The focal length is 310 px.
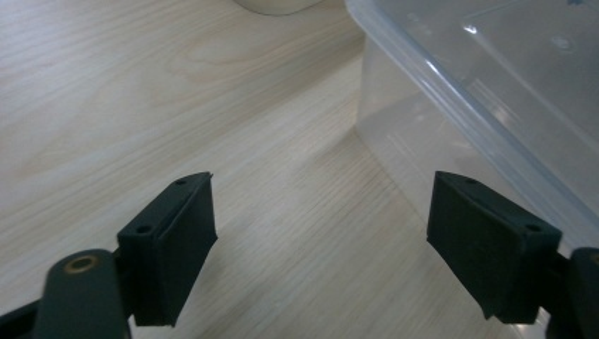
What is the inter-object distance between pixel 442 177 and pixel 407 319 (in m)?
0.057

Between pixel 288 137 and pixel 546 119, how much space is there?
0.148m

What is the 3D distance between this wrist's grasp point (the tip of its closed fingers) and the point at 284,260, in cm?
3.2

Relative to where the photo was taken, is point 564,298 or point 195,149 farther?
point 195,149

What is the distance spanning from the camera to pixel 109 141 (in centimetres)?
12.9

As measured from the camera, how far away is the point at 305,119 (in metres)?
0.148

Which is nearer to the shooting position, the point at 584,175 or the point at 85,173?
the point at 85,173

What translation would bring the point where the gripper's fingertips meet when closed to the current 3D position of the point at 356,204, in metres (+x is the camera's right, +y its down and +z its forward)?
(0.014, 0.008, 0.018)

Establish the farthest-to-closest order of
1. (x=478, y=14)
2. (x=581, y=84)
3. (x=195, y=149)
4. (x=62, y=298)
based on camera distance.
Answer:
(x=478, y=14) → (x=581, y=84) → (x=195, y=149) → (x=62, y=298)

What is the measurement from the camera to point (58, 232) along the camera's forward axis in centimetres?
11.0

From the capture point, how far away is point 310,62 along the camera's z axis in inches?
6.60

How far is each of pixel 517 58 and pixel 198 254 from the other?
222 mm

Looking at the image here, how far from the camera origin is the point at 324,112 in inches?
5.99

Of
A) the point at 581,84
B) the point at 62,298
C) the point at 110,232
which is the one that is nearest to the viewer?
the point at 62,298

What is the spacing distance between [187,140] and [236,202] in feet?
0.122

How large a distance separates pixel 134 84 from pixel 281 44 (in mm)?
79

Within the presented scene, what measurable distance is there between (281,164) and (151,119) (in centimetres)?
6.2

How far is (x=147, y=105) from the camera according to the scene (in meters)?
0.141

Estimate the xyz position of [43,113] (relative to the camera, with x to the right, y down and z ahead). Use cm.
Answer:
(-11.1, -2.4, 13.2)

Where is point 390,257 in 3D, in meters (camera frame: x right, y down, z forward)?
(0.037, 0.035, 0.121)

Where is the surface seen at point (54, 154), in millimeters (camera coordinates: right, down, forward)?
(-99, -6, 124)

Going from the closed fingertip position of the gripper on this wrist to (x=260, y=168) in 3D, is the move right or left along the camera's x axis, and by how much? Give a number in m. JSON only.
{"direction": "left", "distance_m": 0.027}

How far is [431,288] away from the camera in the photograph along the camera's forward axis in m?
0.116

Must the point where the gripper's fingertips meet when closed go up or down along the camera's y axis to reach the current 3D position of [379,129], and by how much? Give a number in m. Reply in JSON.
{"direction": "up", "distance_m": 0.024}

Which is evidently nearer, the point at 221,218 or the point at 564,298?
the point at 564,298

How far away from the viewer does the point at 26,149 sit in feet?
0.404

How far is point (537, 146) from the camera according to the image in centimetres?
16.2
